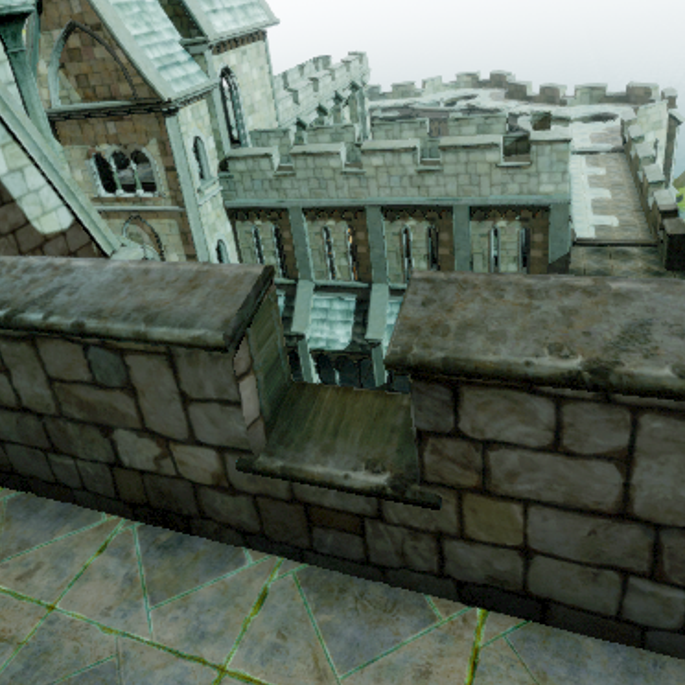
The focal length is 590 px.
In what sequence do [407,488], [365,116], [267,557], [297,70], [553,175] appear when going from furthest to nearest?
[365,116] > [297,70] > [553,175] > [267,557] > [407,488]

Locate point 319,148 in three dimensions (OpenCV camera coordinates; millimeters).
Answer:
(-883, -7365, 21348)

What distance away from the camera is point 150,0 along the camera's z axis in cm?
1982

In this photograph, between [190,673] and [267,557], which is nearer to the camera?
[190,673]

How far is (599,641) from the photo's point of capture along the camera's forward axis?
3352 mm

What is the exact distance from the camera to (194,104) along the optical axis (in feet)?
68.7

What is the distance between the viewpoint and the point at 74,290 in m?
3.58

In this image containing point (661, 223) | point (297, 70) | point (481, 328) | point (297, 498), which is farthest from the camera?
point (297, 70)

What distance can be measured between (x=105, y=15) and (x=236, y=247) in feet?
34.7

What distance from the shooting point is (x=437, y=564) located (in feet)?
11.3

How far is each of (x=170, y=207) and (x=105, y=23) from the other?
22.3 ft

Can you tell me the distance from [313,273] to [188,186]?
6.40 metres

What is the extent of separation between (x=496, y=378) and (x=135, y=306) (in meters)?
2.01

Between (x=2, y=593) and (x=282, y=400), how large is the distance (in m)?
2.19

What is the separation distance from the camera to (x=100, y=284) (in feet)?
11.7

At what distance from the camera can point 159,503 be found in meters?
4.02

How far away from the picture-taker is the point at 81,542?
4.13m

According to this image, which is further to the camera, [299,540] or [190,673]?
[299,540]

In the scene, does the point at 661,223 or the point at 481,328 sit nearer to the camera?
the point at 481,328

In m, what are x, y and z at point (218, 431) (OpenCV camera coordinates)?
(-0.72, 0.49, 3.44)

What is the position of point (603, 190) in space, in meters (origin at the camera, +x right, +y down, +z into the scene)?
(13.66, -8.23, 31.73)

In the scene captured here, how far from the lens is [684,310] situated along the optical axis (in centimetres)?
266

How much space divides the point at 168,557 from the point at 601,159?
125ft
